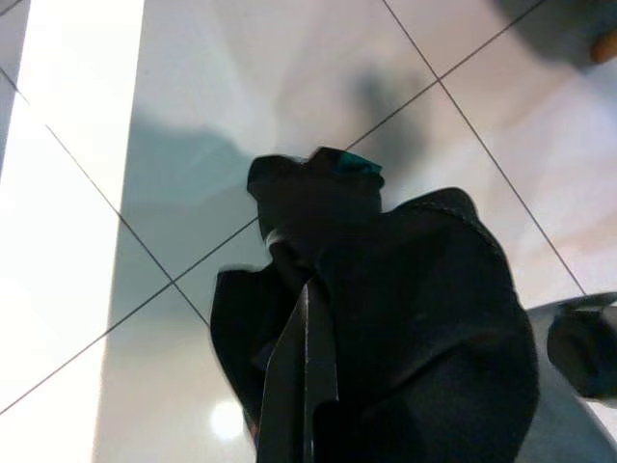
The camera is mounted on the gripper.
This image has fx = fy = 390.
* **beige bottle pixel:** not found
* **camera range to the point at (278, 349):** 0.09 m
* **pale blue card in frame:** no
